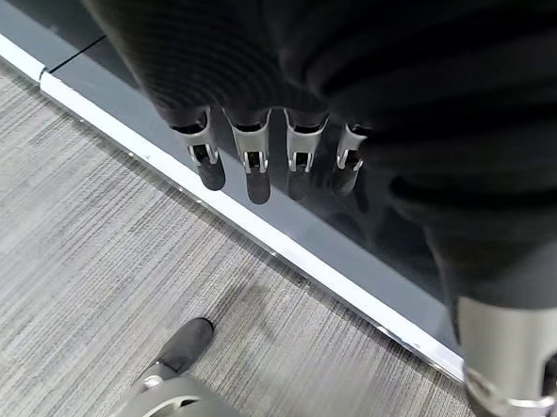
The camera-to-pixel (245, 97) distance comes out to 8.2 centimetres.
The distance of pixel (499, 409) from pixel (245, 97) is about 10.7 centimetres.
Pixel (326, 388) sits 53.6 centimetres from the camera.
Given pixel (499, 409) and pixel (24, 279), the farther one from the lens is pixel (24, 279).
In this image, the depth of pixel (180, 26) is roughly 6.4 centimetres.
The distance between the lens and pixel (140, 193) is 61.0 centimetres.
